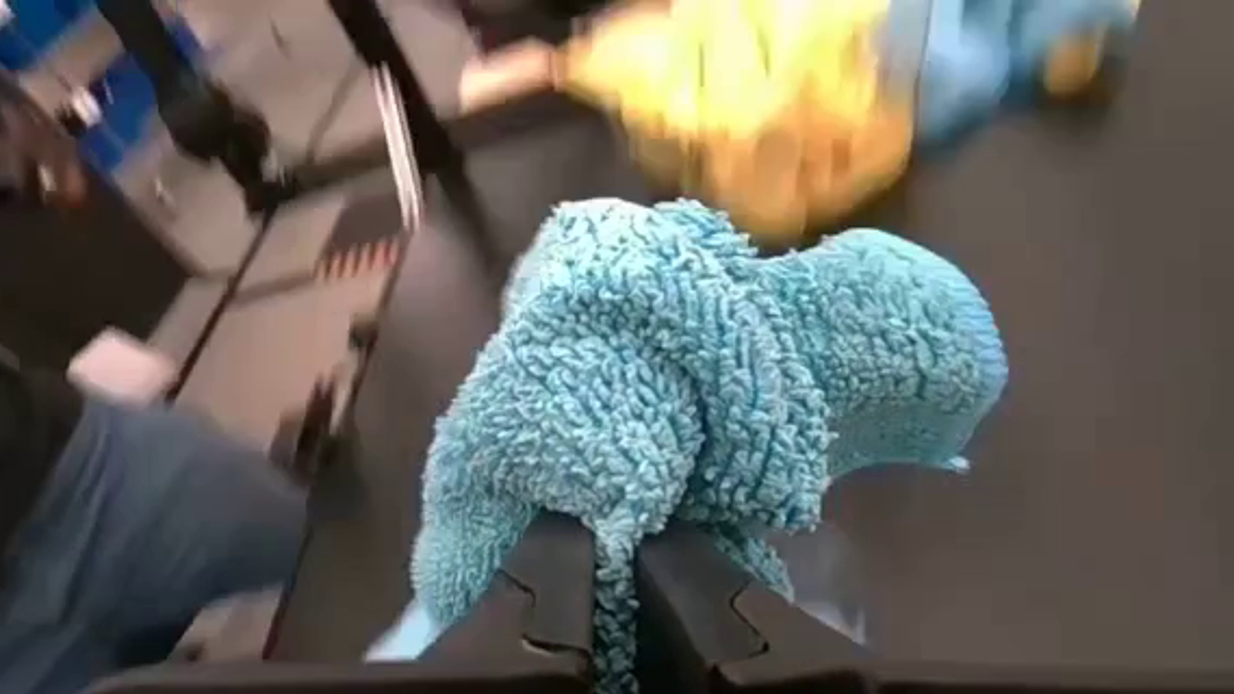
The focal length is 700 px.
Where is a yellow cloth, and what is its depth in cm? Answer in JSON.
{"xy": [749, 96], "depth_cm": 45.5}
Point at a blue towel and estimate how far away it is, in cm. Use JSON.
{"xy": [701, 376], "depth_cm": 9.7}
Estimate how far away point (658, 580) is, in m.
0.075
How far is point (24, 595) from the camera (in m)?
0.675
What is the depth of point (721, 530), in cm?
10.1
